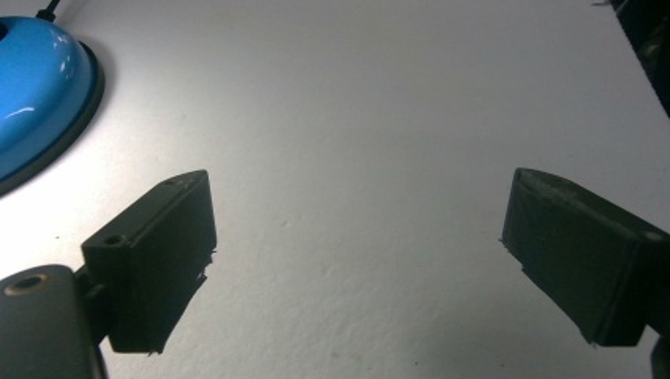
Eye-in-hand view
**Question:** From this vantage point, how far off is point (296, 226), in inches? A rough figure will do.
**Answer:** 6

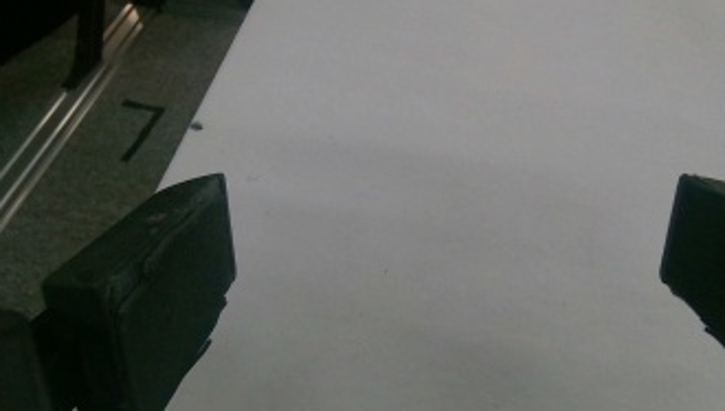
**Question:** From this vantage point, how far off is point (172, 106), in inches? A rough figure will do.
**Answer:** 43

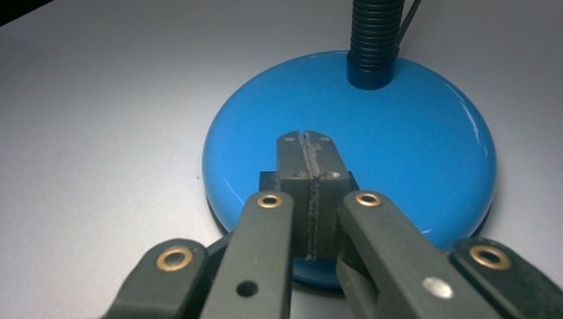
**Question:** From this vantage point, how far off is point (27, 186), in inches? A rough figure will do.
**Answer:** 7

